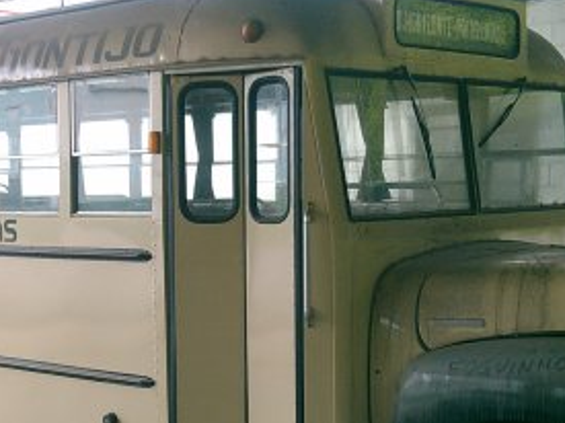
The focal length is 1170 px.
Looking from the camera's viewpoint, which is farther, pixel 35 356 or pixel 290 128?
pixel 35 356

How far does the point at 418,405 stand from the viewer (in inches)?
179

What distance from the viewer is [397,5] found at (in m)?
5.24

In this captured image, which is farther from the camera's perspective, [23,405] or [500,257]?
[23,405]

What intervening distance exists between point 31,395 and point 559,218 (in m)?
2.87

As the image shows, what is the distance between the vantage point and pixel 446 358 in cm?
455

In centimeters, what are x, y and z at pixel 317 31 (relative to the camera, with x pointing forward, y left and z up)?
(497, -14, 75)

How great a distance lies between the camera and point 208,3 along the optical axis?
527cm

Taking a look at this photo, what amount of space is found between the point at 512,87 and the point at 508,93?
58mm

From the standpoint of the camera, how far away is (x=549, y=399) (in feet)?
13.7

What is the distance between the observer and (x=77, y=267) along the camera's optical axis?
5694 mm

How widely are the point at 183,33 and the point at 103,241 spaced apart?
1063 mm

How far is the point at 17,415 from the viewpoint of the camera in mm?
6059

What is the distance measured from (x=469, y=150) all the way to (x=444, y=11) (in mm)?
647

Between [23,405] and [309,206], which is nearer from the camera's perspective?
[309,206]

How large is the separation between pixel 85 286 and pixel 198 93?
3.83ft

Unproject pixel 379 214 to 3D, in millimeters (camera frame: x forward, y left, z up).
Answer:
(5040, -412, -16)

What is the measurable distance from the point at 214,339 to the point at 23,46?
1.98m

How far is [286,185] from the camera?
4.93 metres

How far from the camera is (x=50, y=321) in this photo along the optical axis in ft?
19.2

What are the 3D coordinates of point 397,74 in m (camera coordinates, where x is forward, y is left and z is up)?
(5.21, -0.50, 0.59)
